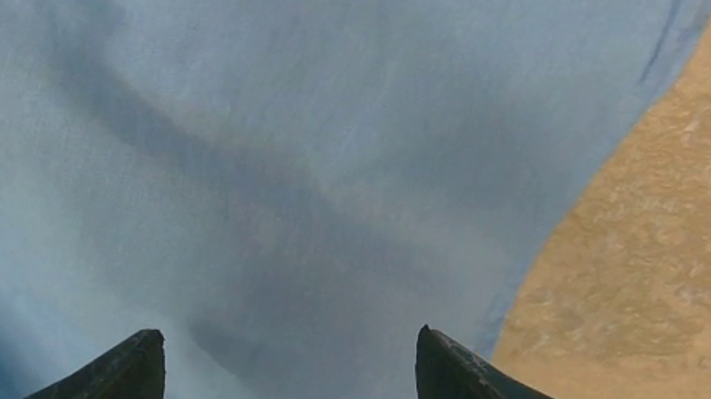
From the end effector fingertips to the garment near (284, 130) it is 0.066 m.
